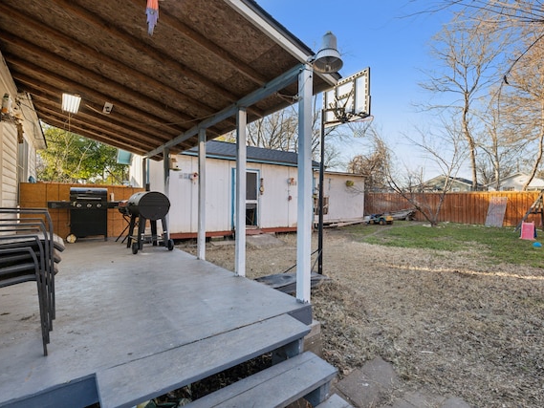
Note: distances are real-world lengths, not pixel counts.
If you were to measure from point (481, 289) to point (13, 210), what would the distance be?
17.5 feet

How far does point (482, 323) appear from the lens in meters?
2.87

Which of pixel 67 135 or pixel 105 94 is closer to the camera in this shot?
pixel 105 94

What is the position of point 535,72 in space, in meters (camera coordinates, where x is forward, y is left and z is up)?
(2.97, -3.04, 1.52)

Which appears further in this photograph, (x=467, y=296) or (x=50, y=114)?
(x=50, y=114)

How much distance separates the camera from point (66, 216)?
19.6ft

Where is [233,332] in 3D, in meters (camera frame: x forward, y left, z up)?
(1.80, 0.25, -0.85)

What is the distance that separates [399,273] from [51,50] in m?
5.70

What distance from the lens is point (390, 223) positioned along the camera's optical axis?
525 inches

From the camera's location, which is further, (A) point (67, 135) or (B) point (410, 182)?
(A) point (67, 135)

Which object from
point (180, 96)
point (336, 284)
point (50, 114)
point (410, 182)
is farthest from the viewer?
point (410, 182)

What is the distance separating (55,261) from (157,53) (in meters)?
1.98

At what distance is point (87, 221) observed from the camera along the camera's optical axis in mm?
5894

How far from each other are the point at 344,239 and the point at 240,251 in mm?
6562

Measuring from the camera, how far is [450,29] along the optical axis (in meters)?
2.53

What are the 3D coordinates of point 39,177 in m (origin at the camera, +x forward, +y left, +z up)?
(15.47, 12.61, 1.46)

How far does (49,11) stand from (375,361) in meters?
4.01

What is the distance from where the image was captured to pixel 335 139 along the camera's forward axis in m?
19.4

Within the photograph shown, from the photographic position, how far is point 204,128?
4.04 metres

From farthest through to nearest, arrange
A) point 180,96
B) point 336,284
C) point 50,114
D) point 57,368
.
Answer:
point 50,114 → point 336,284 → point 180,96 → point 57,368

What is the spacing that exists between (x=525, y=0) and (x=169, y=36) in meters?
2.91

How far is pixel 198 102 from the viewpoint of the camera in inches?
137

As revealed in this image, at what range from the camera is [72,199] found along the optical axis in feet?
18.8
